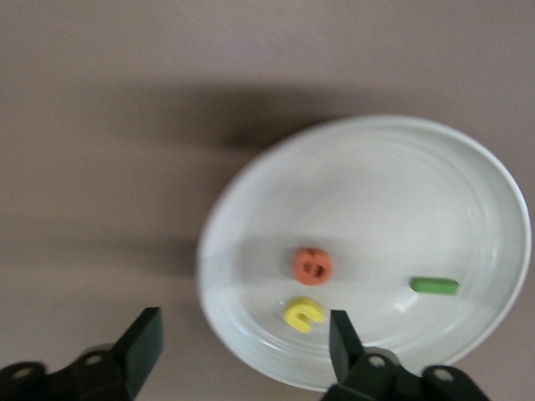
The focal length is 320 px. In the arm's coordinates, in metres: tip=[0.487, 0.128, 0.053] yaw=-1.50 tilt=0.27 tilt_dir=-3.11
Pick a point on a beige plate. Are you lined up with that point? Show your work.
Beige plate: at (393, 192)
Where the gripper would land: (253, 261)
Gap right in the image ≈ 0.088 m
Gap up in the image ≈ 0.048 m
Image right, in the arm's axes = (cos(yaw), sin(yaw)) = (cos(-1.50), sin(-1.50)) = (0.071, -0.997)
Image up, in the arm's axes = (-sin(yaw), cos(yaw)) = (0.997, 0.071)
Move = gap right × image right + gap up × image up = 0.088 × (0.071, -0.997) + 0.048 × (0.997, 0.071) = (0.054, -0.084) m
Goal = tip + move = (0.487, 0.128) + (0.054, -0.084) = (0.541, 0.044) m
Length of the move = √(0.054² + (-0.084)²) = 0.100 m
Lined up (within 0.02 m)? 0.100 ≥ 0.02, so no
